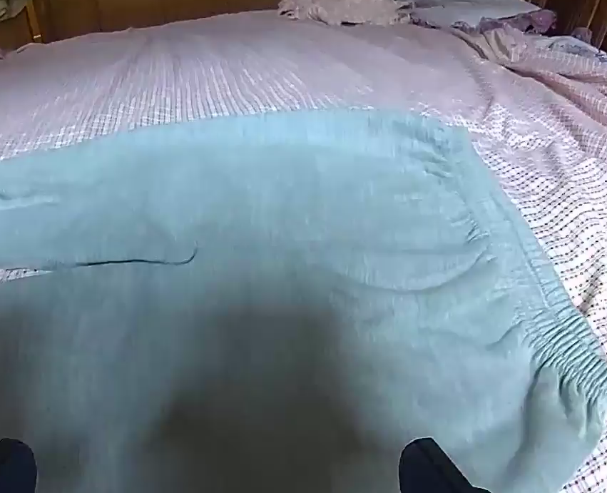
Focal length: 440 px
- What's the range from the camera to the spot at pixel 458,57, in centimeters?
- About 70.8 cm.
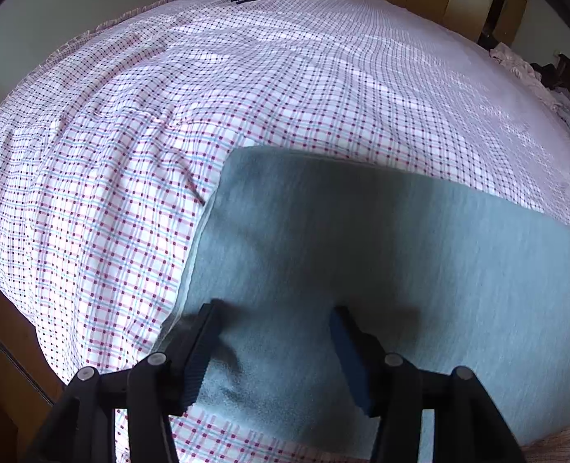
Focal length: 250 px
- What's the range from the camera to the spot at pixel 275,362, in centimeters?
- About 10.2 cm.
